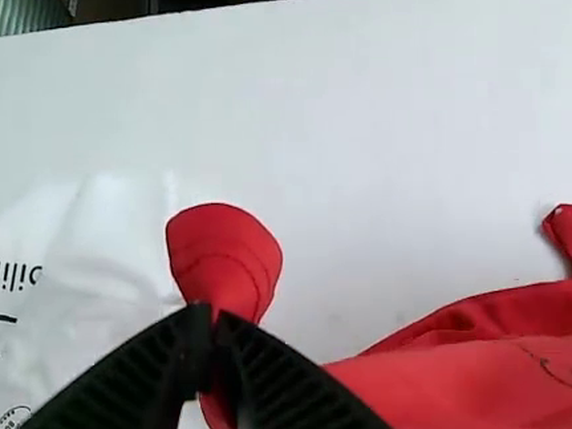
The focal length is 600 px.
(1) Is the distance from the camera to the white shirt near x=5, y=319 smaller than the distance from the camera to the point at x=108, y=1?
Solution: Yes.
